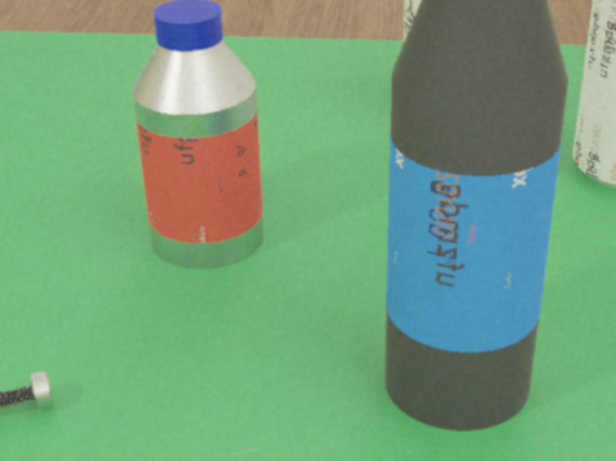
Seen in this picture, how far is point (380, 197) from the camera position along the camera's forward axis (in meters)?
0.576

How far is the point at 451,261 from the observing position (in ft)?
1.252

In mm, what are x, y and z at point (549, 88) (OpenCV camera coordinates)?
(79, -46, 355)

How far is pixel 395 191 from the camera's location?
1.274ft

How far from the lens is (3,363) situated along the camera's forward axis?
1.526ft

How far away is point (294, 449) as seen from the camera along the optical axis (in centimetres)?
41.7

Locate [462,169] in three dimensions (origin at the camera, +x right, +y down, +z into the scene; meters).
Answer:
(0.051, -0.020, 0.361)

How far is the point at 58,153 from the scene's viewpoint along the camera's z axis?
62.6 centimetres

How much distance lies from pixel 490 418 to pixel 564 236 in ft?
0.488

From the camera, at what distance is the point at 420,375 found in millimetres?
416

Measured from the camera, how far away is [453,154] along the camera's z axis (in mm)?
360

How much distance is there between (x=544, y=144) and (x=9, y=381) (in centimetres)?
24.3

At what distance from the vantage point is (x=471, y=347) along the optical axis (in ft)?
1.314

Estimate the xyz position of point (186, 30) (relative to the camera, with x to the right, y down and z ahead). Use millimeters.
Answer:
(-53, -87, 472)
